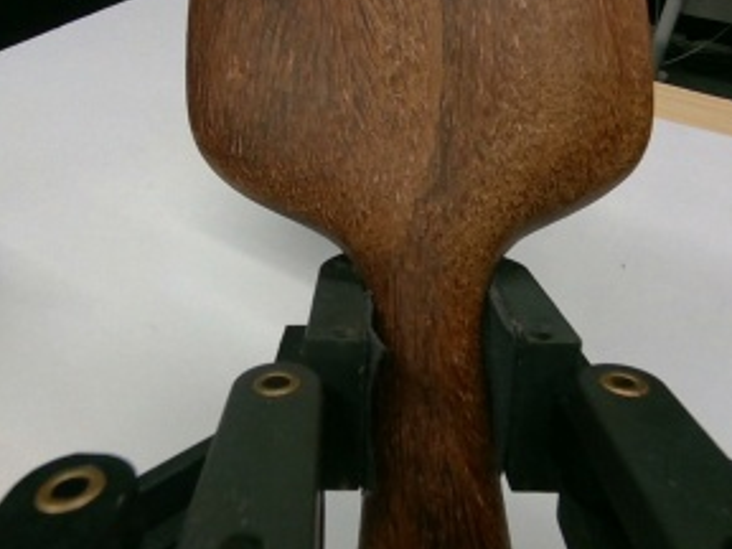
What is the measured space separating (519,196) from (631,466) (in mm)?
46

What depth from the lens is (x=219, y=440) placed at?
0.061 meters

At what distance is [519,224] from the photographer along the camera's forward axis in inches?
3.52

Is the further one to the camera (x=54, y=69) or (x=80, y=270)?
(x=54, y=69)

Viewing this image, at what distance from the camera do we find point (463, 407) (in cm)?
8.4

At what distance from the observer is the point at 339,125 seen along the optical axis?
90mm

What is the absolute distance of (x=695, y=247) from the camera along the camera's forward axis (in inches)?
10.95

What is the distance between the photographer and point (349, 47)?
0.293 feet

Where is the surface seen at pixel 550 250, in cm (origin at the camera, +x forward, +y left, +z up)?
(28.0, -9.4, 1.2)

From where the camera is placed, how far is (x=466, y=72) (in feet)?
0.290

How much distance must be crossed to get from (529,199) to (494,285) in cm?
1.5

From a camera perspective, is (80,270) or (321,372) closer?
(321,372)

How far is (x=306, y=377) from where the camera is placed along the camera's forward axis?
7.3 centimetres

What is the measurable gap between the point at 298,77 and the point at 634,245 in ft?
0.794

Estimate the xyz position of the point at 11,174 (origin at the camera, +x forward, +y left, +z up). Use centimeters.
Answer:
(33.7, 21.7, 6.2)

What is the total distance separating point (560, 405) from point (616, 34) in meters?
0.062

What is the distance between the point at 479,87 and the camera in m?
0.088

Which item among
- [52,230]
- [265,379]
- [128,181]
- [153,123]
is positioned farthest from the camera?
[153,123]

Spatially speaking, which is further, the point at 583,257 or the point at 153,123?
the point at 153,123

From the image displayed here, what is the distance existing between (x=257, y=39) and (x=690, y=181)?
0.996ft

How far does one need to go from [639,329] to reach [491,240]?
18.8cm

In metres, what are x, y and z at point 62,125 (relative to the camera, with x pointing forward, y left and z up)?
(0.374, 0.207, 0.101)

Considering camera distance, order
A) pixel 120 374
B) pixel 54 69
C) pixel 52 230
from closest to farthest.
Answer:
pixel 120 374 → pixel 52 230 → pixel 54 69
